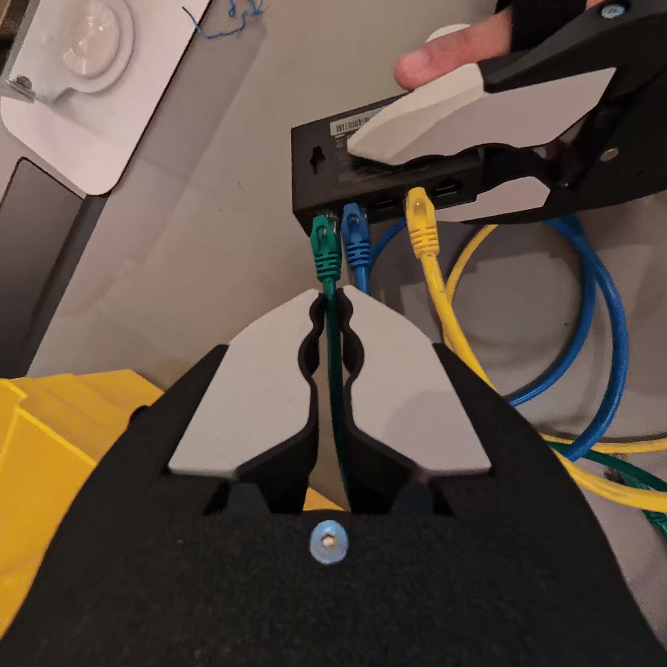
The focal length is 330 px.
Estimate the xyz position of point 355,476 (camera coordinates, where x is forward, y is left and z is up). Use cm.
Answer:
(7.8, -0.5, -3.3)

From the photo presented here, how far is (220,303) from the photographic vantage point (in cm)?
26.9

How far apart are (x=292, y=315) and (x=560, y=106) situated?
0.397 feet

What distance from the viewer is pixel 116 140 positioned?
277 millimetres

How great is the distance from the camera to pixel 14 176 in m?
0.31

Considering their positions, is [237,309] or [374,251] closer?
[374,251]

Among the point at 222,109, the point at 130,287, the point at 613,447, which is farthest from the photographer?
the point at 130,287

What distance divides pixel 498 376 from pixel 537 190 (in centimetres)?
11.9

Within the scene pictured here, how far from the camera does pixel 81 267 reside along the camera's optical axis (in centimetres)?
30.2

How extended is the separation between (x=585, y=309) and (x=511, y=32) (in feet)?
0.51

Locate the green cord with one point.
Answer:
(335, 369)

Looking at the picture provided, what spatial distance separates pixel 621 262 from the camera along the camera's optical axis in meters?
0.20

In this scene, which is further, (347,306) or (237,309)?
(237,309)

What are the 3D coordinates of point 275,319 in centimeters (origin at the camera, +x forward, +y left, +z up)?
(10.6, 1.9, 0.5)

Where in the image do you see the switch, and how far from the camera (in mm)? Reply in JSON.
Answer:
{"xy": [366, 179], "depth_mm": 140}

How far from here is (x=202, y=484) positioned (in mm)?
62

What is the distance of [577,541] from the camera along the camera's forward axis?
0.179 feet

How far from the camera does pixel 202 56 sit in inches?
9.98

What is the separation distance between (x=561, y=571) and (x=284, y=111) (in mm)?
290
